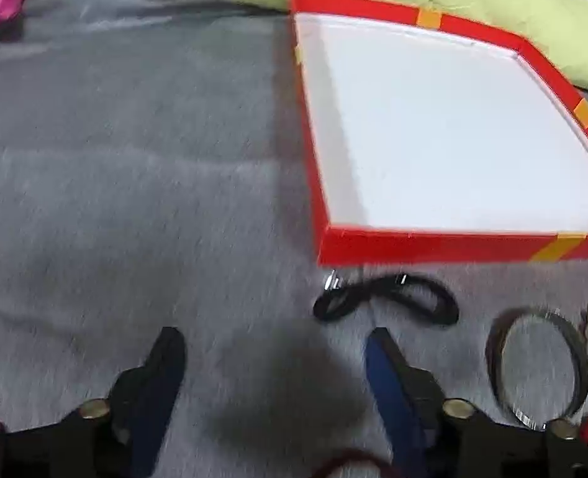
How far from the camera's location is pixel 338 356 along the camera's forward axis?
15.0 cm

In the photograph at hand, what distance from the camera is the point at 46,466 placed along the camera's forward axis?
5.8cm

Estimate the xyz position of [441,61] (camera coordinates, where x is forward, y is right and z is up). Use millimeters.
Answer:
(298, 135, 159)

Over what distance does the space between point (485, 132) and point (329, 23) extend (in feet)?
0.583

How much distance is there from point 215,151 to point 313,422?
0.154 m

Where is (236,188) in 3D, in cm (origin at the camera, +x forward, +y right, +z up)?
(19.8, -3.0, 2.7)

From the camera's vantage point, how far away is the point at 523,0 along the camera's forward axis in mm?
301

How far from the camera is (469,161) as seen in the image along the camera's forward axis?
0.223 meters

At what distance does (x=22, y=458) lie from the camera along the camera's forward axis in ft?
0.188

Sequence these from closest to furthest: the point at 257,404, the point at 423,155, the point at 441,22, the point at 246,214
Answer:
the point at 257,404 < the point at 246,214 < the point at 423,155 < the point at 441,22

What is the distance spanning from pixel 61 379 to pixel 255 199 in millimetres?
128

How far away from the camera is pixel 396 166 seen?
0.703 feet

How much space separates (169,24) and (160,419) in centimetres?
36.7

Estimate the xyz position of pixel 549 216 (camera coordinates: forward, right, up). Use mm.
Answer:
(205, 165, 14)

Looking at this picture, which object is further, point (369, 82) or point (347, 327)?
point (369, 82)

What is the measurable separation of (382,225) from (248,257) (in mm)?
69

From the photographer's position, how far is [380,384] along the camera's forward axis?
10.4 cm

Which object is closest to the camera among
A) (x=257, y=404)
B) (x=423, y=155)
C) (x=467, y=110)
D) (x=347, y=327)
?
(x=257, y=404)

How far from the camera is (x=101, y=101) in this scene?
0.773ft

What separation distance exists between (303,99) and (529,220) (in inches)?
6.10

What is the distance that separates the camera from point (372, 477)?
0.122m

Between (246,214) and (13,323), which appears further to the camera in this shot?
(246,214)

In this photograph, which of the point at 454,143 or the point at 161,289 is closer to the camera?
the point at 161,289
